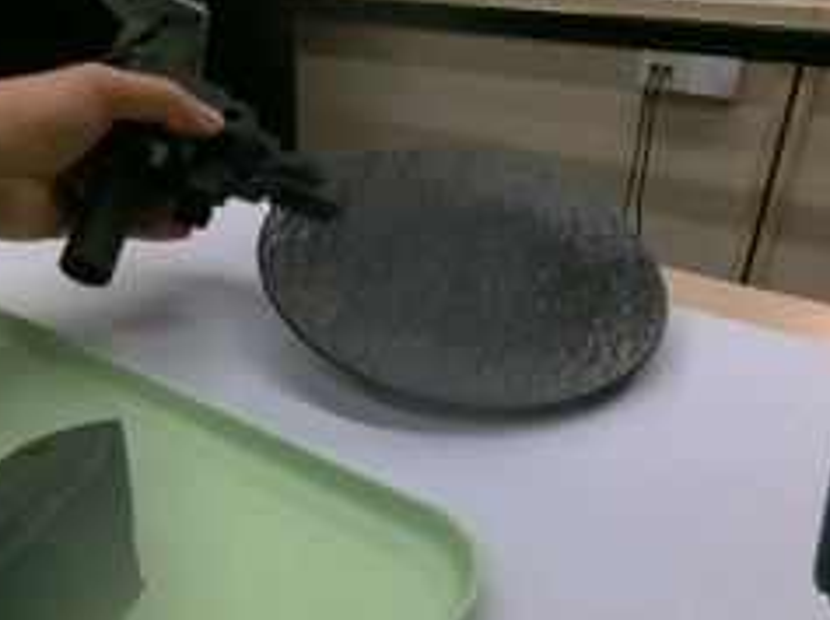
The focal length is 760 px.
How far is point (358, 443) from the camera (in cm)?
32.0
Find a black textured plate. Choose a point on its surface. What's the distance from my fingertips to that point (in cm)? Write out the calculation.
Where the fingertips would meet: at (464, 460), depth ≈ 11.2 cm
Black textured plate: at (474, 288), depth ≈ 40.1 cm
Forward = object depth − fingertip depth = 40.1 − 11.2 = 28.9 cm
Right of the fingertips ≈ 2.9 cm
Down from the fingertips ≈ -6.9 cm
Total distance = √(forward² + right² + down²) = √(28.9² + 2.9² + (-6.9)²) = 29.9 cm
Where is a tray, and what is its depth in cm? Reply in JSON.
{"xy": [309, 572], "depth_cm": 25.3}
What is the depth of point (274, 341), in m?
0.39
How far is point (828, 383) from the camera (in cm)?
36.4
